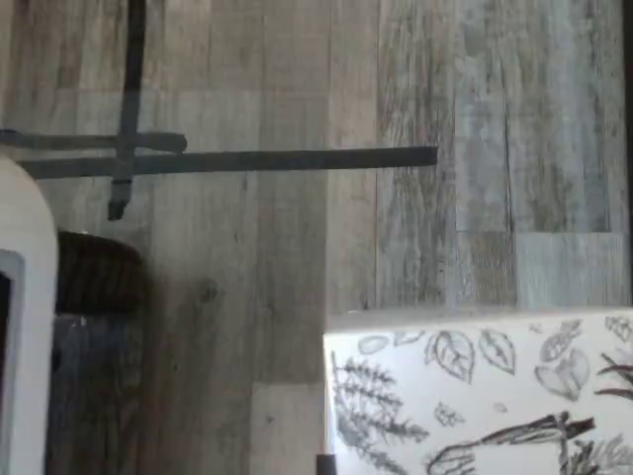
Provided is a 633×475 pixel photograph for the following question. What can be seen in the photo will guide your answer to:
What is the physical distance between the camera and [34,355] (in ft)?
0.993

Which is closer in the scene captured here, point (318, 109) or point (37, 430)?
point (37, 430)

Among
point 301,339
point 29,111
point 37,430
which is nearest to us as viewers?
point 37,430

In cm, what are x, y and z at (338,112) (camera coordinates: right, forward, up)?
(1.3, 56.8, 12.9)

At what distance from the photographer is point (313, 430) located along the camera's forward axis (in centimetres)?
52.8

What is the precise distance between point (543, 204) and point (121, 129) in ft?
1.326

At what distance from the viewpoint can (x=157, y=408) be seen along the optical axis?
54.0 cm

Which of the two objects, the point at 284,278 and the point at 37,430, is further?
the point at 284,278

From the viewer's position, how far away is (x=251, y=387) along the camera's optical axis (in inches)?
21.15

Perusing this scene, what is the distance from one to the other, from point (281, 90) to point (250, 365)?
26.2 centimetres

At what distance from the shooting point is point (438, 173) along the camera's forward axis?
1.810ft

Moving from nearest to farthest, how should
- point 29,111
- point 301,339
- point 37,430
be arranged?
point 37,430 → point 301,339 → point 29,111

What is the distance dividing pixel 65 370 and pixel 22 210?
29.0cm

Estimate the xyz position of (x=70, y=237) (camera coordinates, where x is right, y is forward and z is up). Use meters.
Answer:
(-0.171, 0.404, 0.008)

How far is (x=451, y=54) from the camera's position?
56.6cm

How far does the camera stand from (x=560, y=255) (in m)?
0.534

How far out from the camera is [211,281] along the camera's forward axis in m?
0.555

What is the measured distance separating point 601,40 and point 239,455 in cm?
50.3

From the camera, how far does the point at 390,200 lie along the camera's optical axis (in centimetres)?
55.2

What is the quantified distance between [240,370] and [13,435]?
265 millimetres

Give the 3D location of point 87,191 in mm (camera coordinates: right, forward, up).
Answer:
(-227, 574, 54)

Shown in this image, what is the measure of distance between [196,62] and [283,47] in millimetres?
87

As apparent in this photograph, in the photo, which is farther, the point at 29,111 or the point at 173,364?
the point at 29,111
